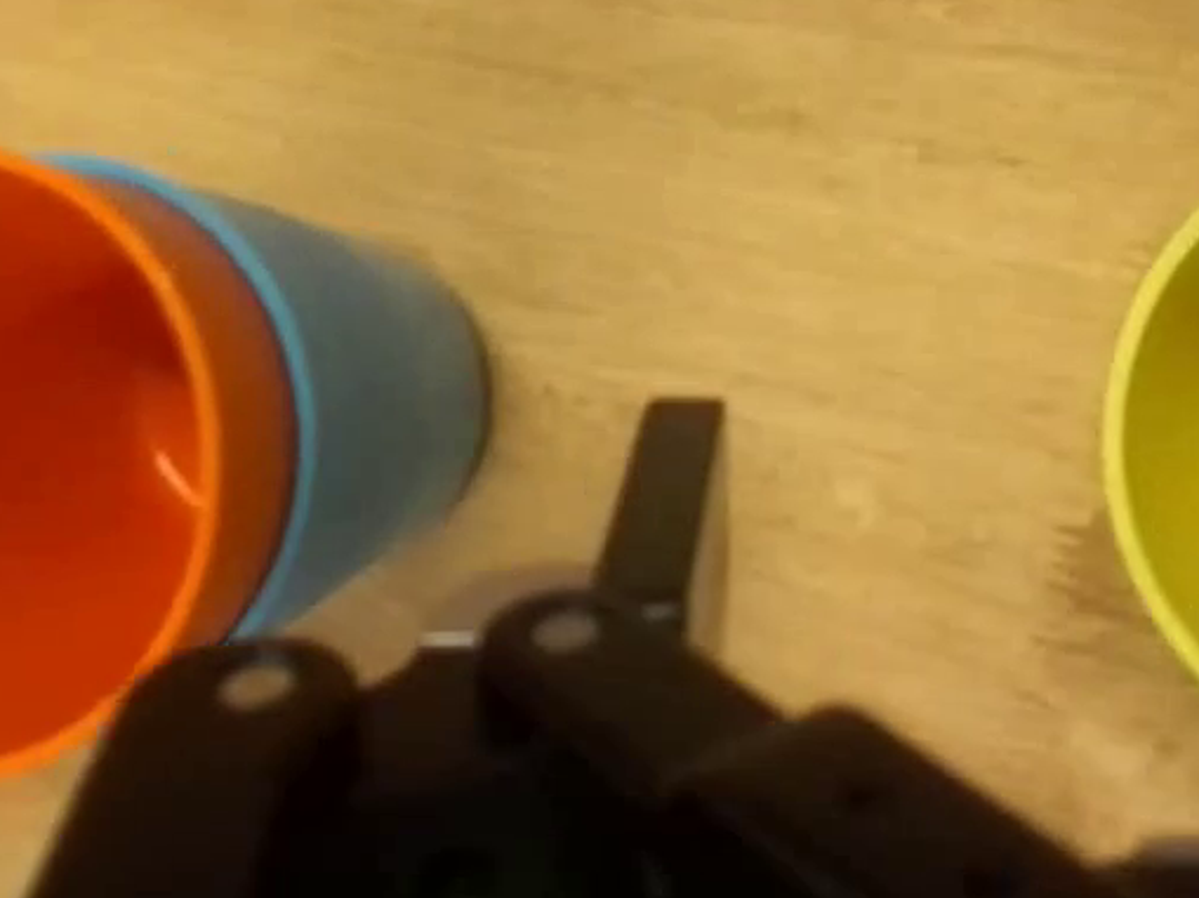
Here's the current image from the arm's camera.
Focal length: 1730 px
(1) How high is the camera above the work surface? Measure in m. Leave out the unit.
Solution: 0.290
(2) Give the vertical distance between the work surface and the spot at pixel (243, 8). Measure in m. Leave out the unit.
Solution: 0.000
